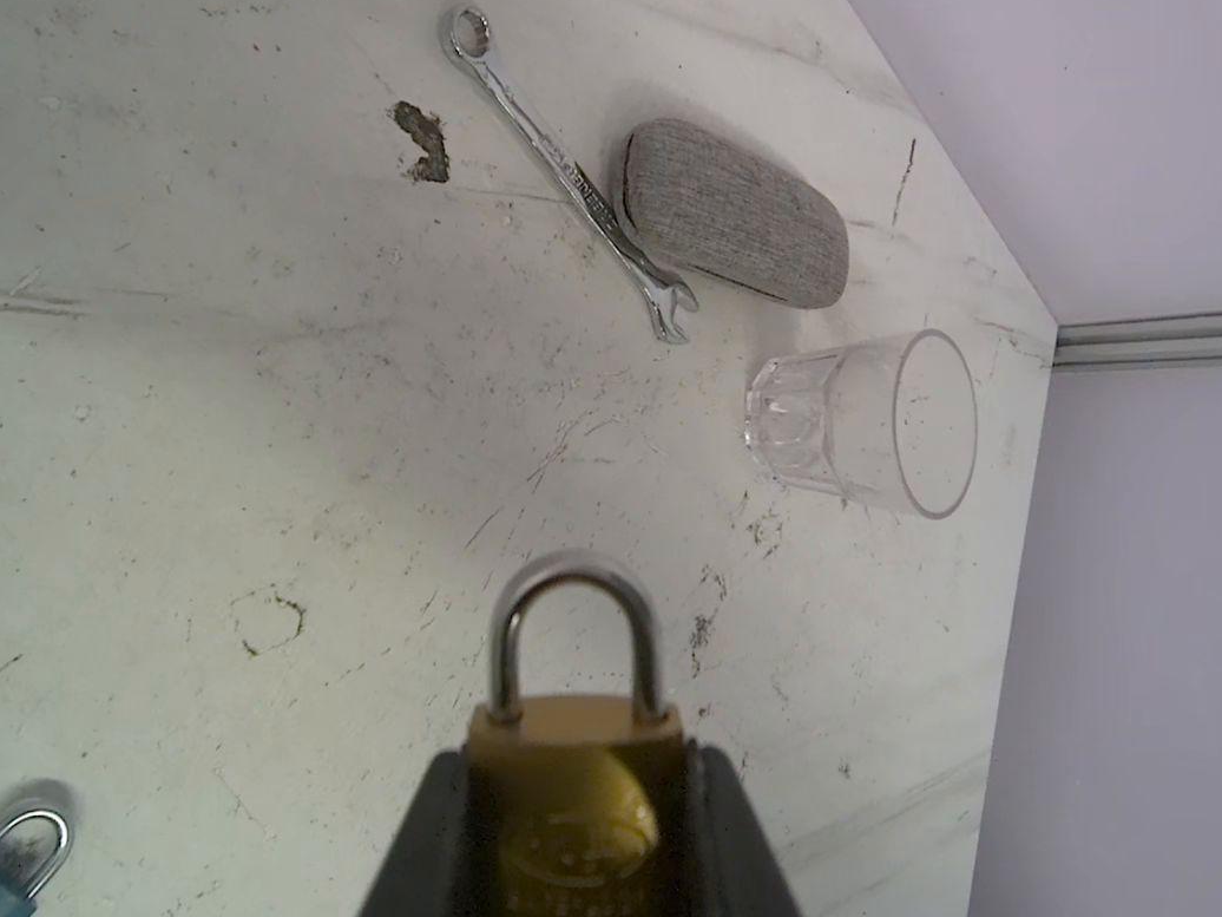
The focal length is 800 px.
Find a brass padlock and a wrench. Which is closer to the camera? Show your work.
Brass padlock: at (575, 760), depth ≈ 8.7 cm
Wrench: at (465, 32), depth ≈ 31.9 cm
Depths: 8.7 < 31.9
Answer: brass padlock
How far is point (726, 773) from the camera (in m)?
0.088
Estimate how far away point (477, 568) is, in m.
0.313
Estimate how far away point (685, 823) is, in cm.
8.2
